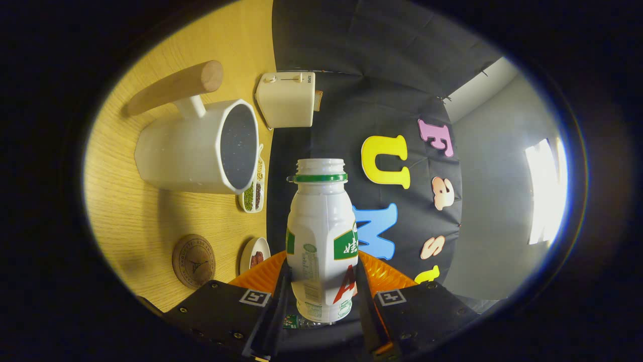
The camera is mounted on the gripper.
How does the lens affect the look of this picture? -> It gives a strongly curved fisheye view with dark, blacked-out corners.
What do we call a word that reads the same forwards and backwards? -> It is called a palindrome.
What's the camera depth reading for the cream toaster located at (286, 99)? Answer in a sentence. -> The estimated depth of the cream toaster located at (286, 99) from the camera is 0.345 m.
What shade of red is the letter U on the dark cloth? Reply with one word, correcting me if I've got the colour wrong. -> Yellow
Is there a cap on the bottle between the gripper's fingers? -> No, it's uncapped.
The spot at (237, 115) is how far from the cream toaster located at (286, 99)? Answer in a sentence. -> The straight-line distance between the cream toaster located at (286, 99) and the spot at (237, 115) is 0.302 m.
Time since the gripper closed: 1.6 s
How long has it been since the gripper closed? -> 1.6 s
Checking: how far is the large white cup located at (196, 151) from my camera right now? Answer in a sentence. -> The large white cup located at (196, 151) appears at a camera distance of 0.071 m.
